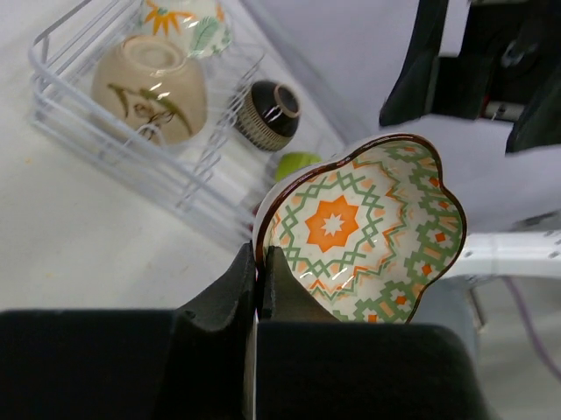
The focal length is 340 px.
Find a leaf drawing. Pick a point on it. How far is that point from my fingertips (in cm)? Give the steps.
Where the fingertips would meet: at (265, 253), depth ≈ 14.9 cm
Leaf drawing: at (207, 26), depth ≈ 39.3 cm
Forward = object depth - fingertip depth = 39.3 - 14.9 = 24.4 cm
Right of the fingertips ≈ -7.7 cm
Down from the fingertips ≈ -23.3 cm
Straight-line distance = √(forward² + right² + down²) = √(24.4² + (-7.7)² + (-23.3)²) = 34.6 cm
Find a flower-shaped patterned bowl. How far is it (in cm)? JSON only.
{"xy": [366, 225], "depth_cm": 17.4}
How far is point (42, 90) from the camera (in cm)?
34.3
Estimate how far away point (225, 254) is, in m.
0.442
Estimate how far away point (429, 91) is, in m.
0.280
